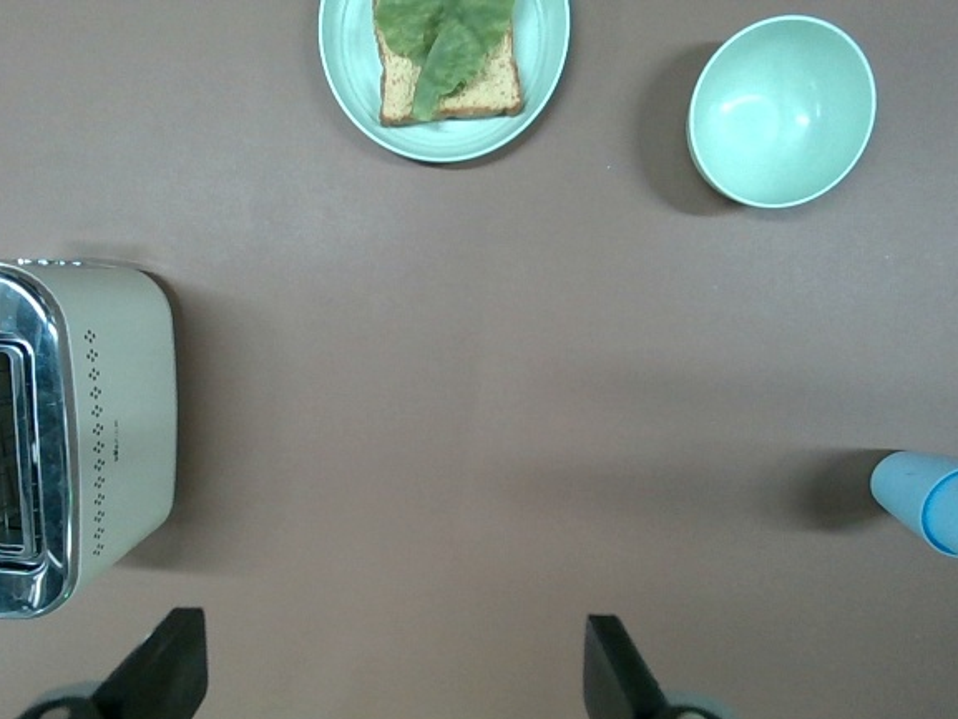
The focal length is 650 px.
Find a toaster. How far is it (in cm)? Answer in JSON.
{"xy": [45, 356], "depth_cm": 41.9}
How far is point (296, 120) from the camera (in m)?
0.545
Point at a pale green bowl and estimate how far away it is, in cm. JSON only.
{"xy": [781, 120], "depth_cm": 51.3}
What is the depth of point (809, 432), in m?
0.574
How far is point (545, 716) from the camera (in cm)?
64.3
